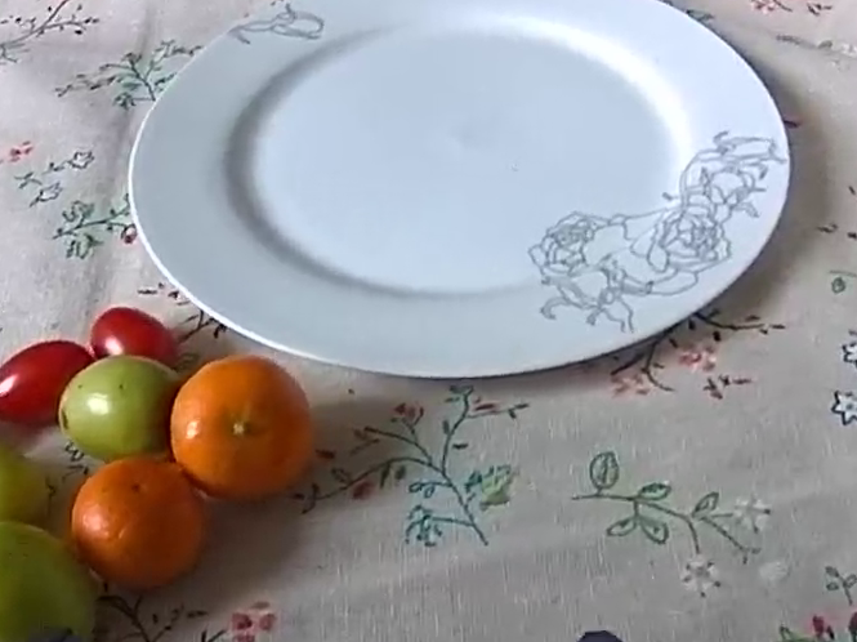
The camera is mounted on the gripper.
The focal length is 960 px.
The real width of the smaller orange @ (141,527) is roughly 3.0 centimeters.
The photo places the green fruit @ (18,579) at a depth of 19.1 centimeters.
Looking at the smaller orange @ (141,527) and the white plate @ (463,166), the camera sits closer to the smaller orange.
